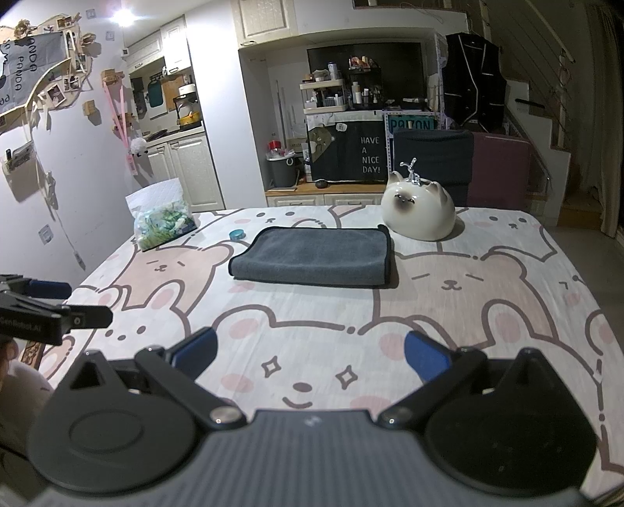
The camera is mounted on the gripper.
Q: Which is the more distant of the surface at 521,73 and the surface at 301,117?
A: Probably the surface at 301,117.
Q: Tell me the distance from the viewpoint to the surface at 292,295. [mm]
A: 492 mm from the camera.
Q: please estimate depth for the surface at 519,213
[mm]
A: Depth: 621 mm.
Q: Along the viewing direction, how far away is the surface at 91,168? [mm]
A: Roughly 875 mm from the viewpoint.
